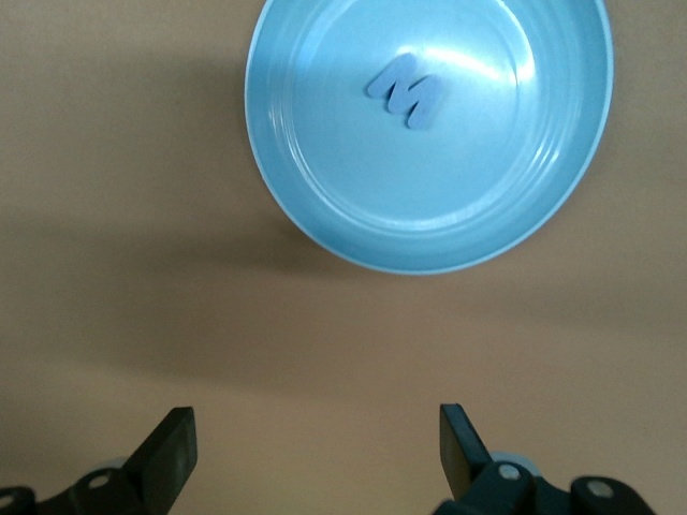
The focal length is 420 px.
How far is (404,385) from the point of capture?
1.110 feet

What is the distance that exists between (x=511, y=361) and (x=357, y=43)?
249mm

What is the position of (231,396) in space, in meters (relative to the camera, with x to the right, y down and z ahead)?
(-0.100, 0.120, 0.362)

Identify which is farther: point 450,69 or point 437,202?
point 437,202

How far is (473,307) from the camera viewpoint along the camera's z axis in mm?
302

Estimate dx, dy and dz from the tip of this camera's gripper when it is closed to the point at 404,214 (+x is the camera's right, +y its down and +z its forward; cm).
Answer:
(4.9, -8.9, 10.8)

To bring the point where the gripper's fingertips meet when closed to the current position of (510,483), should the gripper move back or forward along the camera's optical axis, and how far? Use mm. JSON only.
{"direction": "back", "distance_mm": 64}

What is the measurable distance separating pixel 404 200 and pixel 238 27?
142mm

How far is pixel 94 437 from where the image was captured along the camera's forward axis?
1.321 feet

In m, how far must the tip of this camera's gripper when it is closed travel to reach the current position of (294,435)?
0.23

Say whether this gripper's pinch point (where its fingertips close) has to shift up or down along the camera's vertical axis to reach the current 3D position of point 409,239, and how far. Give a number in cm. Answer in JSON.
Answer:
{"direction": "up", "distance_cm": 7.2}

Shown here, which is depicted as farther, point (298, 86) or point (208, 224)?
point (208, 224)

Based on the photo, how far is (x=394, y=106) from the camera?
24.2 centimetres

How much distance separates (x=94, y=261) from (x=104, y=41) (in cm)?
15.7

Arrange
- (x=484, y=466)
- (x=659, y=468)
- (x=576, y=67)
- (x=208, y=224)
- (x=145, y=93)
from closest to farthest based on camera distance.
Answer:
(x=484, y=466), (x=576, y=67), (x=145, y=93), (x=208, y=224), (x=659, y=468)

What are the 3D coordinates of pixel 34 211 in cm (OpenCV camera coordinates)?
(-23.0, -3.5, 30.5)

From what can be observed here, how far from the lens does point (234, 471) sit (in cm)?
40.3

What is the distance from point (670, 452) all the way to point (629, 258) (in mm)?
189

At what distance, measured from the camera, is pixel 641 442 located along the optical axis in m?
0.34

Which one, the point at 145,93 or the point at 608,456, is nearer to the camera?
the point at 145,93

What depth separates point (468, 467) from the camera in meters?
0.11

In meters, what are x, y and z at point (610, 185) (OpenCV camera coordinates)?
(0.165, -0.046, 0.257)

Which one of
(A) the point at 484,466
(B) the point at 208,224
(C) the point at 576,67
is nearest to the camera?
(A) the point at 484,466

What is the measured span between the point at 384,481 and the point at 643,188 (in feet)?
1.06

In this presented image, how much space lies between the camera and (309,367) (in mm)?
340

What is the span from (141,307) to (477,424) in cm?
29.3

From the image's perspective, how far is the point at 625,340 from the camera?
0.30m
